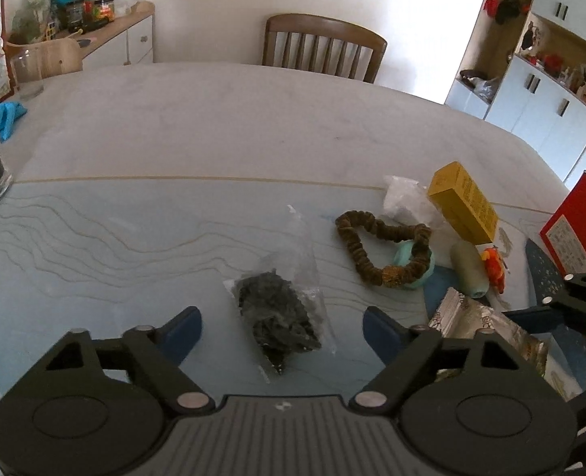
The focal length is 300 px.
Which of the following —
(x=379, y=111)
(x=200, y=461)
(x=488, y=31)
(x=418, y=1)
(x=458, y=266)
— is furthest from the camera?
(x=488, y=31)

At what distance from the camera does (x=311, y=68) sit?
40.36 inches

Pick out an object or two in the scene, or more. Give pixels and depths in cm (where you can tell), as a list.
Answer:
- green roll (469, 275): 20.5 cm
- red box (572, 232)
- yellow box (463, 207): 21.2 cm
- brown scrunchie (383, 248): 22.2 cm
- orange toy (495, 266): 20.1 cm

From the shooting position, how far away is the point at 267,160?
0.270 m

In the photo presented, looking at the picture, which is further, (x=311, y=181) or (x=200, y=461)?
(x=311, y=181)

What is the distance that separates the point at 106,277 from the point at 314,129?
259 millimetres

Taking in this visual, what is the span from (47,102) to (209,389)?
1.467ft

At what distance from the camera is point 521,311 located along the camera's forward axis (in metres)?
0.152

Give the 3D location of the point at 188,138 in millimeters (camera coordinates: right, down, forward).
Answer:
(-102, -98, 274)

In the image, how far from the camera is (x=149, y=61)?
0.830 meters

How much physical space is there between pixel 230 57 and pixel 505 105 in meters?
2.230

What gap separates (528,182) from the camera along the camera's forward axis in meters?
0.390

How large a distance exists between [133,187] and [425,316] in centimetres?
24.1

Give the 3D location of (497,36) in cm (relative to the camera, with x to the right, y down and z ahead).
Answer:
(203.1, -197.2, 193.7)

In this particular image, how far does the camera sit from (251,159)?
26.6 centimetres

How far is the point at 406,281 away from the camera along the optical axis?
0.599ft

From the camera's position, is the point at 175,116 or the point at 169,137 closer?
the point at 169,137

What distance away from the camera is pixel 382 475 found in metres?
0.037
